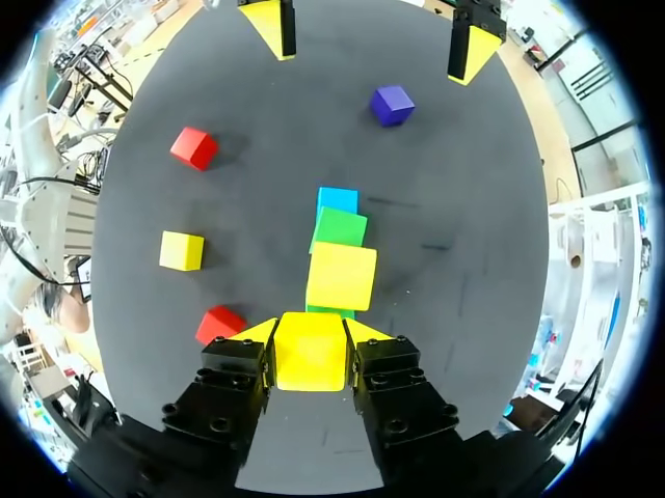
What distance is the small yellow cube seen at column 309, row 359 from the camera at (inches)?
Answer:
3.2in
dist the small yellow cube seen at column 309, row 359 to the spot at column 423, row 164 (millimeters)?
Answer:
205mm
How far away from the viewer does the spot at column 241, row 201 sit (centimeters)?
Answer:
18.8cm
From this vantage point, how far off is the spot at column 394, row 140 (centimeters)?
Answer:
19.6cm
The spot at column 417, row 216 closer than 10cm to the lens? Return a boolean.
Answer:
false
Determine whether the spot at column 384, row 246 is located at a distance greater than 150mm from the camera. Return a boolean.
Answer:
true
